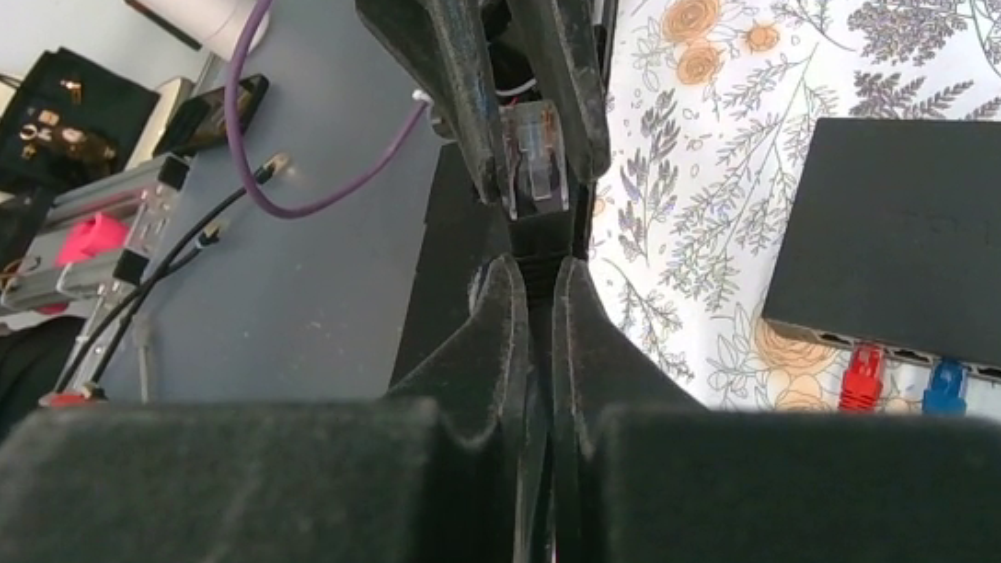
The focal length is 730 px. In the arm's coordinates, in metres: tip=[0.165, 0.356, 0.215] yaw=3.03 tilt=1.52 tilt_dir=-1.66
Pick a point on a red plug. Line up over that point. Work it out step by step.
Red plug: pixel (865, 372)
Going straight down, the gripper lands at: (816, 488)
Error right in the image ≈ 0.031 m
Error up in the image ≈ 0.035 m
Image right, in the arm's axes = (cos(yaw), sin(yaw)) = (cos(3.03), sin(3.03)) = (-0.994, 0.111)
Image up, in the arm's axes = (-sin(yaw), cos(yaw)) = (-0.111, -0.994)
Move = error right * image right + error up * image up = 0.031 * (-0.994, 0.111) + 0.035 * (-0.111, -0.994) = (-0.035, -0.031) m
Goal = tip + move = (0.165, 0.356) + (-0.035, -0.031) = (0.130, 0.325) m
Length of the move = sqrt((-0.035)^2 + (-0.031)^2) = 0.047 m
Lined up already (within 0.02 m)? 0.047 >= 0.02, so no
